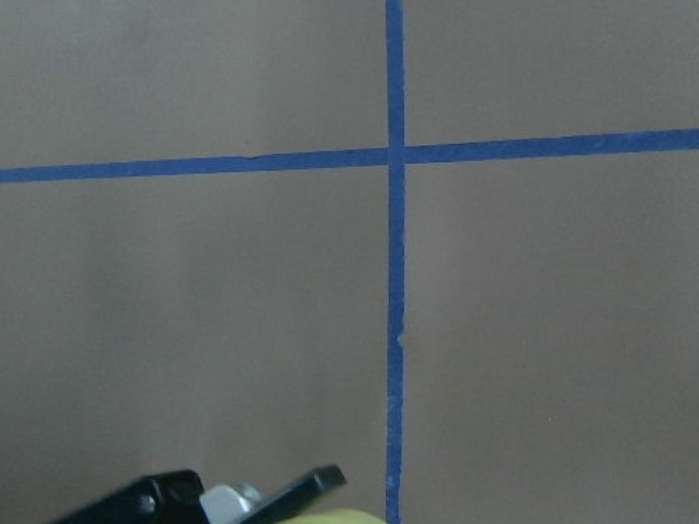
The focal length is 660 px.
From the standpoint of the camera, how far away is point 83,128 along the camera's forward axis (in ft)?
1.531

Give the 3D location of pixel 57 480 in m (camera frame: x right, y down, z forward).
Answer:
(-0.208, 0.156, 0.482)

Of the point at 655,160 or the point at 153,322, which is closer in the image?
the point at 655,160

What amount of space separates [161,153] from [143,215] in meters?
0.044

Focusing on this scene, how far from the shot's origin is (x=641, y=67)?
0.317 metres

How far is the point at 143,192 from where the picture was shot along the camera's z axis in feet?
1.464

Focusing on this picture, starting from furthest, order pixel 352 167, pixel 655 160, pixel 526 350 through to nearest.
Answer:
pixel 352 167 > pixel 526 350 > pixel 655 160

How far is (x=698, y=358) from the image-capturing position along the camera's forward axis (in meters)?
0.308

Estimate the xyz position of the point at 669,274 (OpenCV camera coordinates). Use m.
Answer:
(0.157, 0.006, 0.313)

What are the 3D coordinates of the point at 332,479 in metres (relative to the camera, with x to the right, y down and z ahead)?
(-0.005, 0.071, 0.215)

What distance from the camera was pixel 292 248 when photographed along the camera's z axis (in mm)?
400

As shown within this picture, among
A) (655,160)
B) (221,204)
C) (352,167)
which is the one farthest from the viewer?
(221,204)

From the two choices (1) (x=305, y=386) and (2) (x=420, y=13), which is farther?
(1) (x=305, y=386)

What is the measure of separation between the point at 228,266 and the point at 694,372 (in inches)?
10.70

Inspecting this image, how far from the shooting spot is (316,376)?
0.394m

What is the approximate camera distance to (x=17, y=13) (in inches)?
19.32

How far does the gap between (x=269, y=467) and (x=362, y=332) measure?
0.348ft

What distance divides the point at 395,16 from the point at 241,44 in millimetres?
102

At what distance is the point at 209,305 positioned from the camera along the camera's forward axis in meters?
0.426

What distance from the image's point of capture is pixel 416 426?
14.51 inches

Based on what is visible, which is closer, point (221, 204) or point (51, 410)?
point (221, 204)

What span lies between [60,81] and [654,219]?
401 mm

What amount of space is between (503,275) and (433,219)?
1.95 inches
